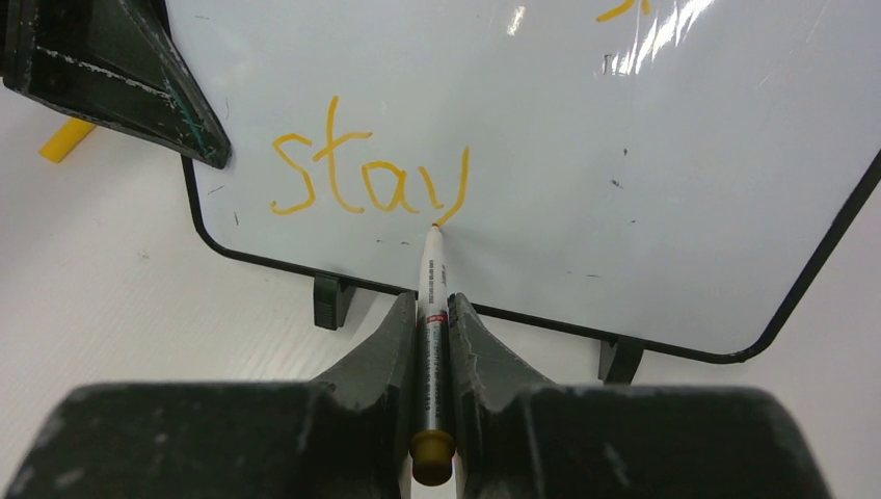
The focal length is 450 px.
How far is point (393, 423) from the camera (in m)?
0.068
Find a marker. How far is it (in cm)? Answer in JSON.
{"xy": [432, 447], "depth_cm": 8.6}
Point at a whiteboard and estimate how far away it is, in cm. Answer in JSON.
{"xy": [656, 125], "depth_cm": 18.2}
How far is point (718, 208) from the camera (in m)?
0.192
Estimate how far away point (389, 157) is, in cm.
21.4
